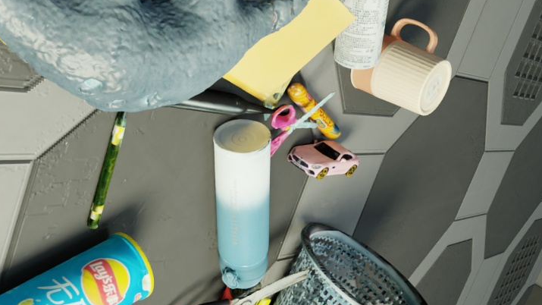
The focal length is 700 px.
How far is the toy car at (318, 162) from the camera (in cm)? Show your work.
Edge pixels: (291, 163), (356, 155)
True span across the view: about 8.7 cm
Apparent span = sqrt((356 - 291)^2 + (163 - 155)^2) = 65 px
Depth = focal length * true span / apparent span = 700 * 8.7 / 65 = 93.7 cm
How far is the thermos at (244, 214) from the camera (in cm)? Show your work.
Edge pixels: (241, 118), (241, 289)
True span across the view: about 20.0 cm
Apparent span = 289 - 118 = 171 px
Depth = focal length * true span / apparent span = 700 * 20.0 / 171 = 81.9 cm
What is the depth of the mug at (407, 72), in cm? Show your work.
Edge pixels: (351, 69), (436, 108)
True span across the view: about 12.5 cm
Apparent span = sqrt((436 - 351)^2 + (108 - 69)^2) = 94 px
Depth = focal length * true span / apparent span = 700 * 12.5 / 94 = 93.1 cm
